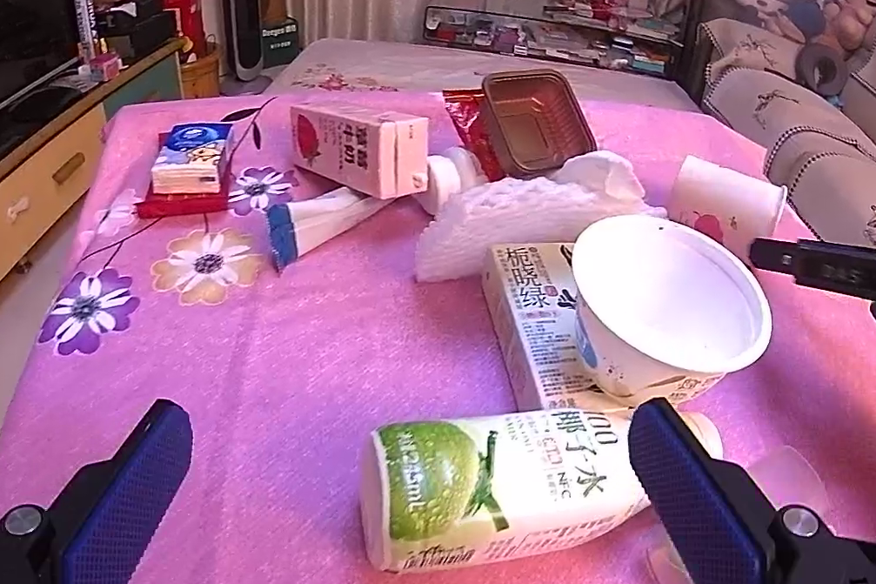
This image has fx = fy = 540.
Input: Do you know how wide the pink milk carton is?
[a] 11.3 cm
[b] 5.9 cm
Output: [b]
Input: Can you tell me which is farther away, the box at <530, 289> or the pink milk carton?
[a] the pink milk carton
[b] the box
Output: [a]
